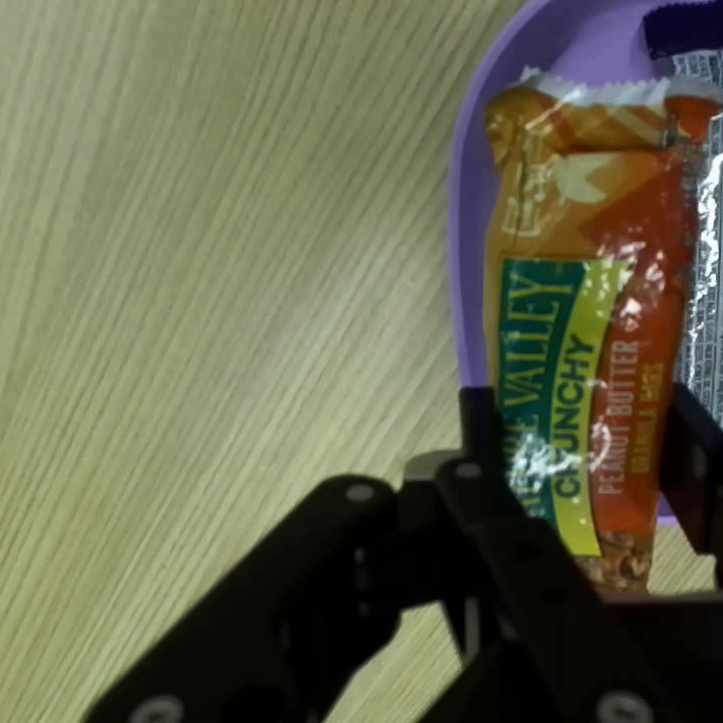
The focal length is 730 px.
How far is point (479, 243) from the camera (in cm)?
23.3
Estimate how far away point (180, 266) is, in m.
0.242
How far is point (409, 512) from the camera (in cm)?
12.3
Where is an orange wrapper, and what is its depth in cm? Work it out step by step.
Location: (597, 157)
Edge pixels: (484, 307), (679, 338)
Size in the image = sqrt((679 - 484)**2 + (338 - 307)**2) = 197 px
Physical size ~ 3.9 cm
Distance = focal length * physical size / size in the image = 730 * 3.9 / 197 = 14.5 cm
